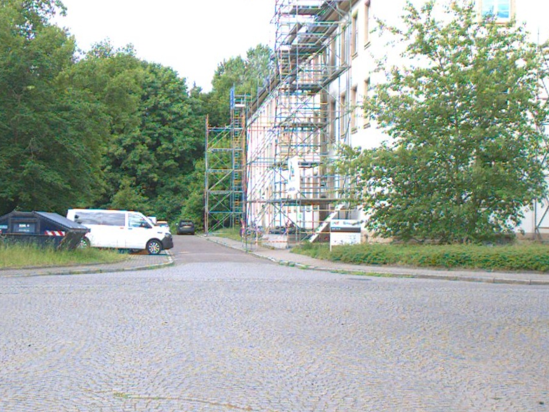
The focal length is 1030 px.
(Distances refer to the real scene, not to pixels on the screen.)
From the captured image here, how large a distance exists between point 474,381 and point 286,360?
2.13 metres

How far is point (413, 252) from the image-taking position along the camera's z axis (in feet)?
114

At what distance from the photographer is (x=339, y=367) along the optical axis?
10.8m

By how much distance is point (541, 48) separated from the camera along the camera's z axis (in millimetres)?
36826

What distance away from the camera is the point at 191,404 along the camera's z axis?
27.4ft

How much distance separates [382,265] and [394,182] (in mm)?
3452

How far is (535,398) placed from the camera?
9.48m

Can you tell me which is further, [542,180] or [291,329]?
[542,180]

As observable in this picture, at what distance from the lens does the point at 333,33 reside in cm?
5711

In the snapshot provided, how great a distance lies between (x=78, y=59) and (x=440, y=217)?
3923cm

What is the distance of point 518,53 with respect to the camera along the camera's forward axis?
37247 millimetres

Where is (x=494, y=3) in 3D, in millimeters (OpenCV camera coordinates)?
(8950, -7897, 43334)

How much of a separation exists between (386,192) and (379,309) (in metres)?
20.4

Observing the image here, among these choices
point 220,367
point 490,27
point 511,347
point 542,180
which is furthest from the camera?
point 490,27

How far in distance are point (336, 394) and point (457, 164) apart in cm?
2777

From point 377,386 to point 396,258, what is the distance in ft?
83.8

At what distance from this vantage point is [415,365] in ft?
36.8

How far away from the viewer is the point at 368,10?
48.6m

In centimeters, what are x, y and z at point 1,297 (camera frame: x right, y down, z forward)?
(-525, 169, 1936)

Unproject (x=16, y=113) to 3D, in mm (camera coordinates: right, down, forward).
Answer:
(-18750, -6444, 73476)

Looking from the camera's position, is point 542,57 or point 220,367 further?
point 542,57

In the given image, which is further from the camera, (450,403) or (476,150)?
(476,150)

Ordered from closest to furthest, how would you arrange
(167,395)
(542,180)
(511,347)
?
(167,395), (511,347), (542,180)
